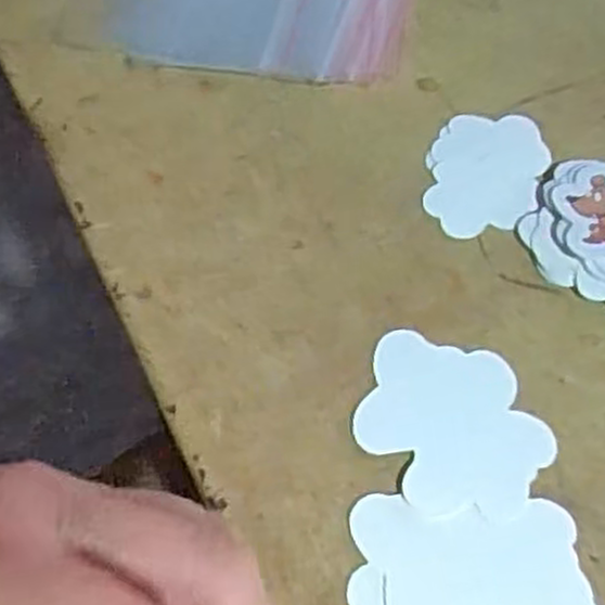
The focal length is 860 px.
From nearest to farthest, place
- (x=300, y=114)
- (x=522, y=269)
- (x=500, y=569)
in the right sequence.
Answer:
1. (x=500, y=569)
2. (x=522, y=269)
3. (x=300, y=114)

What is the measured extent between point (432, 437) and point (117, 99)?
18.6 centimetres

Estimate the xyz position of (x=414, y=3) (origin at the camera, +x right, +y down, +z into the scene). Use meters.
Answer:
(0.048, -0.128, 0.367)

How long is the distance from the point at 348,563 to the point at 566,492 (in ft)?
0.22

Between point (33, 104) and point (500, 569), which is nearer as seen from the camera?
point (500, 569)

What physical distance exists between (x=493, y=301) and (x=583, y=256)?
0.112 ft

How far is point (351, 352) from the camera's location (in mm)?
282

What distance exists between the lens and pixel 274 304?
292 mm

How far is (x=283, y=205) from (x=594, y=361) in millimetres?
119

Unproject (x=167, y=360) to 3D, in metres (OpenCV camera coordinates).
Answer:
(-0.044, 0.019, 0.280)

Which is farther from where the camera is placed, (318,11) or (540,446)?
(318,11)

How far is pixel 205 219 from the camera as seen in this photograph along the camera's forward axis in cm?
31.0

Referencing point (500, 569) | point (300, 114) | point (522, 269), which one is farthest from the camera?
point (300, 114)

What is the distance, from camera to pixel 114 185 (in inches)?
12.48

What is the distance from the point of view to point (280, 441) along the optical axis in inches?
10.42

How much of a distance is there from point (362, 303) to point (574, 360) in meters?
0.07

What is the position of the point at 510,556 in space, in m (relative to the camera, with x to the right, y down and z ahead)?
(0.057, 0.070, 0.245)

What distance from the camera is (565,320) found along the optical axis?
0.29 metres

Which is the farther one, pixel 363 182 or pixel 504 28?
pixel 504 28

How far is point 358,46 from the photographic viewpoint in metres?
0.35

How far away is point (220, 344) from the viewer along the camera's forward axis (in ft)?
0.93

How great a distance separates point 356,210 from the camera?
311 mm

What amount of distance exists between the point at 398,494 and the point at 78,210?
0.505 feet
